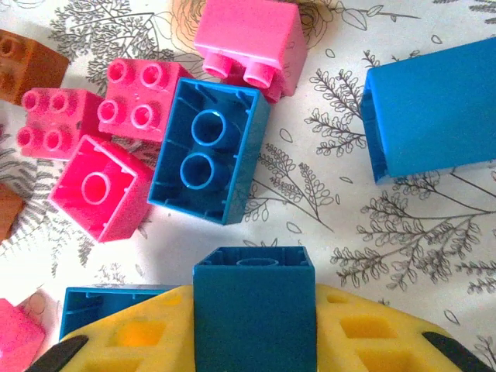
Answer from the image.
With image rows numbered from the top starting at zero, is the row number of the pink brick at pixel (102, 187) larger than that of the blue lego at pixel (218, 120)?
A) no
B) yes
B) yes
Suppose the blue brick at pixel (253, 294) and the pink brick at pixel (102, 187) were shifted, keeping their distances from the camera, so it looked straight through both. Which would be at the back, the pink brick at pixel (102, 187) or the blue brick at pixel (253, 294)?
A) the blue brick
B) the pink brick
B) the pink brick
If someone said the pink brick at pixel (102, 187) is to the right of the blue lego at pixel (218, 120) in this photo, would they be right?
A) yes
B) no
B) no
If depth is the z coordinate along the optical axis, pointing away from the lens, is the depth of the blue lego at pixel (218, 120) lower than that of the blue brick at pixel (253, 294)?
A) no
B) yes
A) no
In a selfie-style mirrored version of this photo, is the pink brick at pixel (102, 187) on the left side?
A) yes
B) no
B) no
